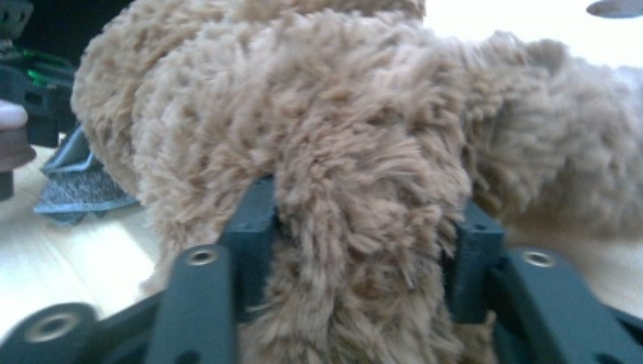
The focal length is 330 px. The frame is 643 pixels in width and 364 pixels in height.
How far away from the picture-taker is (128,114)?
152 millimetres

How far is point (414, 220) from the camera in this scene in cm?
7.4

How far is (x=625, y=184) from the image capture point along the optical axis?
0.086 m

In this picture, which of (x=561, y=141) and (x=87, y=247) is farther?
(x=87, y=247)

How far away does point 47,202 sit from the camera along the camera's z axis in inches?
9.42

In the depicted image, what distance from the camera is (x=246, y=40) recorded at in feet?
0.354

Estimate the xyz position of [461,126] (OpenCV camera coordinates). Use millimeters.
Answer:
(36, -14, 85)

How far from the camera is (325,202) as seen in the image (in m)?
0.077

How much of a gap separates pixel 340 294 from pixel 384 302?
0.010 meters

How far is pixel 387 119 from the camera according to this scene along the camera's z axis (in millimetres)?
81

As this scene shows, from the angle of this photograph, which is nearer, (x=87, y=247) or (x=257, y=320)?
(x=257, y=320)

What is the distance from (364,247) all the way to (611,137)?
72 millimetres

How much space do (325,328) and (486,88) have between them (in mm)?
74

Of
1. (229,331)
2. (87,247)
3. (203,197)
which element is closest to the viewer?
(229,331)

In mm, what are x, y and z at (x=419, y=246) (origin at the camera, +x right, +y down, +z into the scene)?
(22, 15, 75)

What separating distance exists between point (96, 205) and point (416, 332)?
24.6cm

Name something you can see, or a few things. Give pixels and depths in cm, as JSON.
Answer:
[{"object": "thick brown limb", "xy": [364, 169], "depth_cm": 7.8}, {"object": "grey cloth", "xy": [78, 182], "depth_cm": 23.8}]

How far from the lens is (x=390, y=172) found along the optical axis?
7.7cm
